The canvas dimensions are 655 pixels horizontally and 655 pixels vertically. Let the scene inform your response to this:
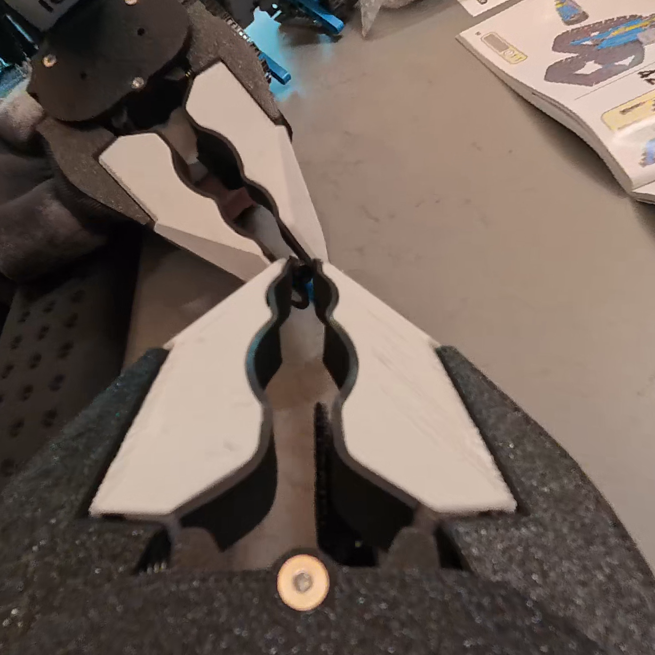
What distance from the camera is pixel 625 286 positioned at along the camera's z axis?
18.3 cm

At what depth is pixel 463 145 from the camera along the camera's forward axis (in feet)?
0.823

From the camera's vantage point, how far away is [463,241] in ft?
0.723

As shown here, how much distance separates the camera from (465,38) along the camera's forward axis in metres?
0.294

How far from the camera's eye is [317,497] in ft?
0.601

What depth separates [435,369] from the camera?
91 mm

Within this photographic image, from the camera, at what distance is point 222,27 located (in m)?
0.172

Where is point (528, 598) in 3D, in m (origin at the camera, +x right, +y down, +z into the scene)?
(0.023, 0.031, 0.053)

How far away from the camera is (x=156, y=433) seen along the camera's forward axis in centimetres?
7.5

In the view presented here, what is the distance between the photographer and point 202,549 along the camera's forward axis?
0.059 meters

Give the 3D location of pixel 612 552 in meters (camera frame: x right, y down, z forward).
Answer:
(0.038, 0.030, 0.061)

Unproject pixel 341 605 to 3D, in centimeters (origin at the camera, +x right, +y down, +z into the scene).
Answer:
(0.1, 3.2, 5.1)
